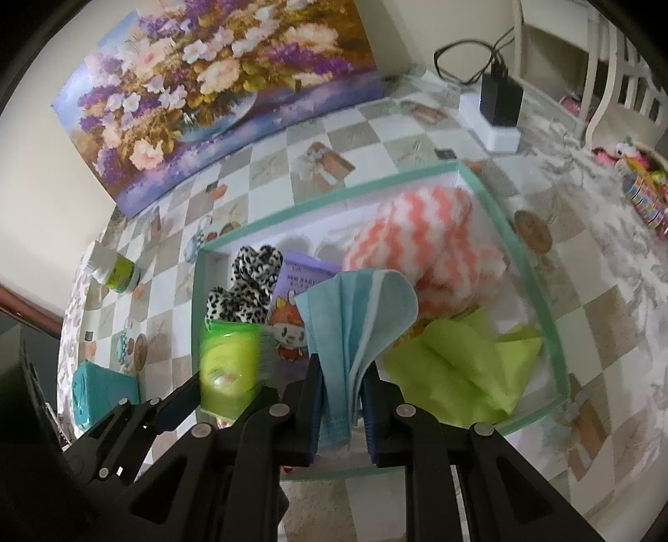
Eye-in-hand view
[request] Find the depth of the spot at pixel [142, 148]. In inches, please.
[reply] Its depth is about 12.8in.
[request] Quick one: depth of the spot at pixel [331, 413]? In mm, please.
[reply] 101mm, roughly.
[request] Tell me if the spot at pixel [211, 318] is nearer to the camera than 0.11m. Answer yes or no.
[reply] No
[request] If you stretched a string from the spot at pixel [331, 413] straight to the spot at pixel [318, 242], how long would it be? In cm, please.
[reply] The distance is about 18.0cm.
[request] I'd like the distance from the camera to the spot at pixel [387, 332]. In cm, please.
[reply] I'd estimate 11.3cm.
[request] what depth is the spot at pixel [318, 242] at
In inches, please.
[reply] That's 9.8in.
